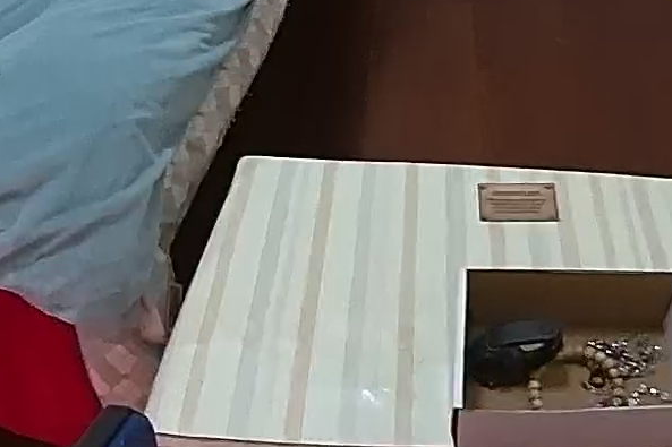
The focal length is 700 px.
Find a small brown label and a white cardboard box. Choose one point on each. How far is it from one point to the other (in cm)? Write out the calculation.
Small brown label: pixel (500, 203), depth ≈ 66.7 cm
White cardboard box: pixel (493, 422), depth ≈ 44.6 cm
Difference in the image plane ≈ 14.9 cm
Depth difference = 66.7 - 44.6 = 22.1 cm
Distance = sqrt(difference in the image plane^2 + depth difference^2) = sqrt(14.9^2 + 22.1^2) = 26.7 cm
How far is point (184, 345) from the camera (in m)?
0.548
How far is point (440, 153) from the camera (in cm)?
140.1
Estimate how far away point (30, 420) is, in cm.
71.5
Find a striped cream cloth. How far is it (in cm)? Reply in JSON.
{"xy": [317, 320], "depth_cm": 57.0}
